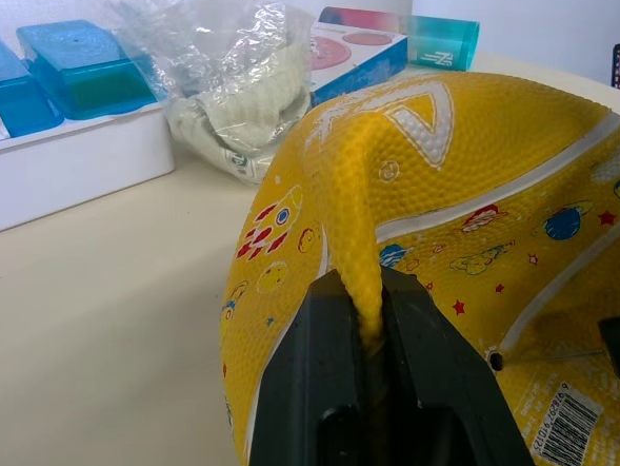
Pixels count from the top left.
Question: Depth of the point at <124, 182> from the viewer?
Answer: 34 cm.

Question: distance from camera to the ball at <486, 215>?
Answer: 12 cm.

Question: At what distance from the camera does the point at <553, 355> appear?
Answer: 14 cm.

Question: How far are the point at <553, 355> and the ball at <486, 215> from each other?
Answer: 6 cm.

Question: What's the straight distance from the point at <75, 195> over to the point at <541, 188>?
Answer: 32 cm.

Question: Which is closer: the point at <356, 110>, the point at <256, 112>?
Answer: The point at <356, 110>.

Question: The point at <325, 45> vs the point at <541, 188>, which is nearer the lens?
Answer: The point at <541, 188>.

